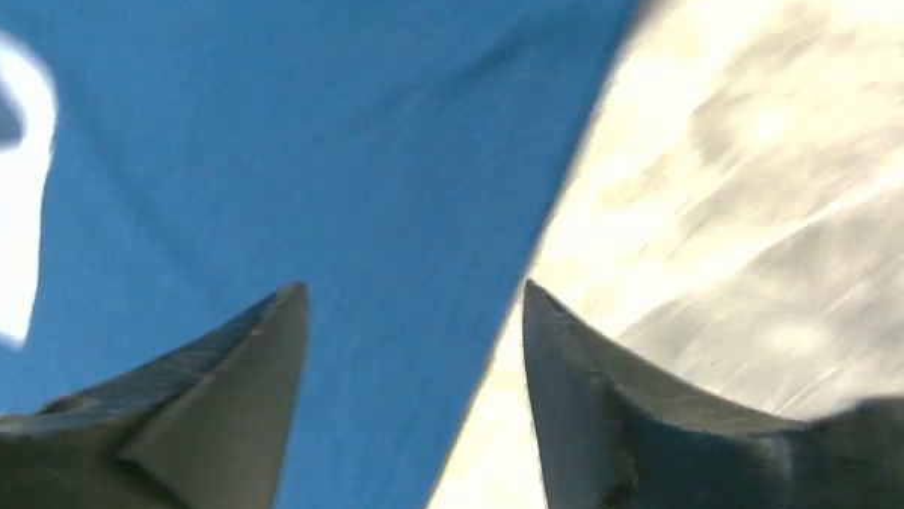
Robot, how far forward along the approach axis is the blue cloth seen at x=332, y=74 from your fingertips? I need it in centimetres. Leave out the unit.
11.7
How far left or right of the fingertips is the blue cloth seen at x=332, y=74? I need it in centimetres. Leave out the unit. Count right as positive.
-3.6
